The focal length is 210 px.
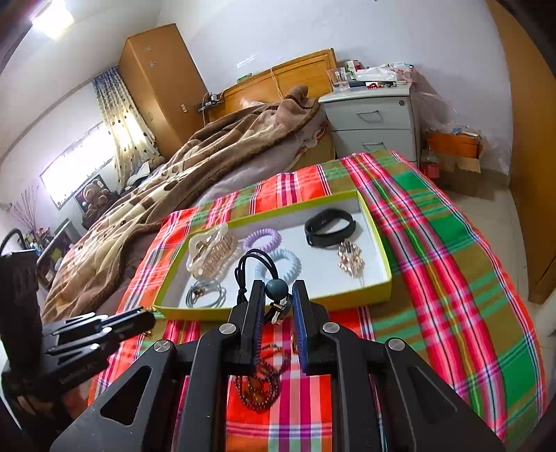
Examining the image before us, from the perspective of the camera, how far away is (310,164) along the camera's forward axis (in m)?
0.873

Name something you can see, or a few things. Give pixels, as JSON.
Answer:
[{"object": "soft black hair tie", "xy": [255, 268]}]

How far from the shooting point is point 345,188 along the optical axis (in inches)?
13.14

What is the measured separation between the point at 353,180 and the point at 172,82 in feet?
7.077

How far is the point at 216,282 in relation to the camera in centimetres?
27.4

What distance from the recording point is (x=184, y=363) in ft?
0.206

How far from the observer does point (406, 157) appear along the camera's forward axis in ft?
2.399

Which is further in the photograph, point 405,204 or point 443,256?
point 405,204

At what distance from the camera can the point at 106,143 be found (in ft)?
5.779

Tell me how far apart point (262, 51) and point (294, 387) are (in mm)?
1868

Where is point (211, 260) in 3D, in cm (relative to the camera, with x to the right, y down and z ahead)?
(-8.8, 3.7, 28.1)

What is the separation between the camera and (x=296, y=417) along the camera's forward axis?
124 mm

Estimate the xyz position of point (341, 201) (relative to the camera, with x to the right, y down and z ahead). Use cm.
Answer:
(8.8, -4.3, 27.7)

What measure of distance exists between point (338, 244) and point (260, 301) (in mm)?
172

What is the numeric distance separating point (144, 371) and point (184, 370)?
1.6 centimetres

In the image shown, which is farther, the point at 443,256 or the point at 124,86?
the point at 124,86

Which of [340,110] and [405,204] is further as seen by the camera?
[340,110]

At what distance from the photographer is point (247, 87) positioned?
140.8 centimetres
